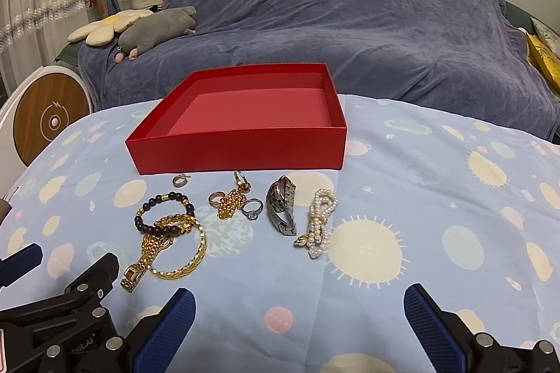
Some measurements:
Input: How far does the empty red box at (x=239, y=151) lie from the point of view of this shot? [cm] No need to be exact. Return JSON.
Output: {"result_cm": 25}
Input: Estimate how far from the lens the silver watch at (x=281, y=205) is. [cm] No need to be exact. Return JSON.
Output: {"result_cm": 22}
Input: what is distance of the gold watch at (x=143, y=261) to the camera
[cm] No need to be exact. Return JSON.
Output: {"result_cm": 19}
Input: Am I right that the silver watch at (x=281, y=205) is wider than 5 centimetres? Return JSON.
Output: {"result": false}
